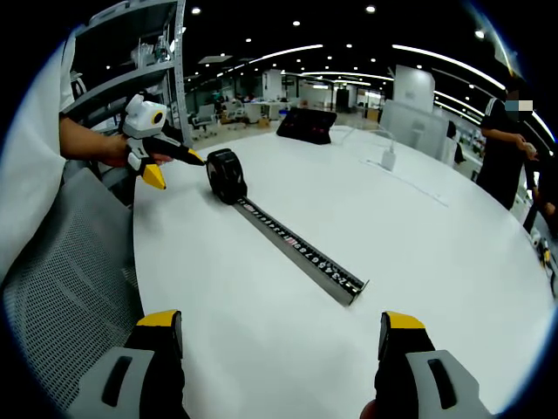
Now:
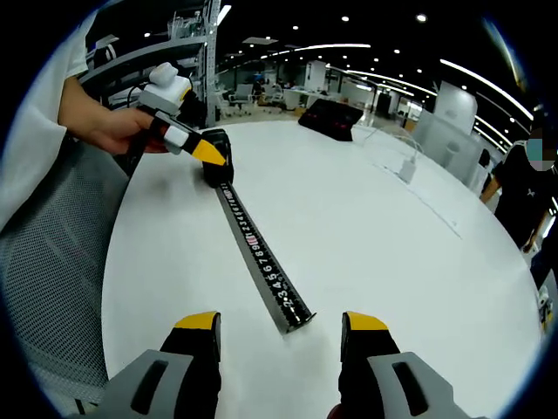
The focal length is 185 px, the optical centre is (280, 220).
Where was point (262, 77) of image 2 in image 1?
[221, 95]
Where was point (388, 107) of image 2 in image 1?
[347, 101]
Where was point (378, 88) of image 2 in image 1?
[335, 85]
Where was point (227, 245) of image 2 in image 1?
[270, 250]
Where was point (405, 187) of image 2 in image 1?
[390, 174]
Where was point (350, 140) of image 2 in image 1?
[329, 142]
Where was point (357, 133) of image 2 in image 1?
[335, 135]
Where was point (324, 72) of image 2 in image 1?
[280, 79]
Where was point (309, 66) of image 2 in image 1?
[264, 76]
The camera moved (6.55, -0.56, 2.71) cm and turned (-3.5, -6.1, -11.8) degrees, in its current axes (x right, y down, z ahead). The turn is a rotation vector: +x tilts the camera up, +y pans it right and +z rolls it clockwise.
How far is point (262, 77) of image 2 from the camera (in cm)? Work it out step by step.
Same point in image 1: (221, 95)
Lens distortion: too large to triangulate
Depth ≈ 428.4 cm
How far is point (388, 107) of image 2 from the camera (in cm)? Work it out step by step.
Same point in image 1: (347, 101)
Lens distortion: too large to triangulate
Depth ≈ 404.1 cm
